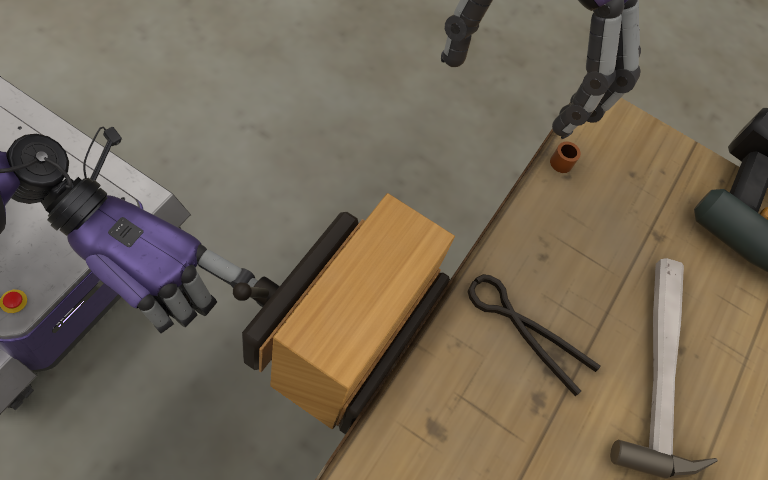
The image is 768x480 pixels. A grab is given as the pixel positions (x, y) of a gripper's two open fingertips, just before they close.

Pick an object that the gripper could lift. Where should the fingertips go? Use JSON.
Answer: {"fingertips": [[546, 150], [579, 171]]}

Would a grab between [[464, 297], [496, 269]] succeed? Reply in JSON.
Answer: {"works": false, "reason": "slips"}

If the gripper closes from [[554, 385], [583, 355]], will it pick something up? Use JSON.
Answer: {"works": false, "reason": "off_balance"}

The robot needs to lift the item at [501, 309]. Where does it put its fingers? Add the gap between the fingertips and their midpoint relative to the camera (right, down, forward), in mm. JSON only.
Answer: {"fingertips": [[516, 345], [539, 319]], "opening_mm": 49, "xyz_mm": [180, 115, 916]}

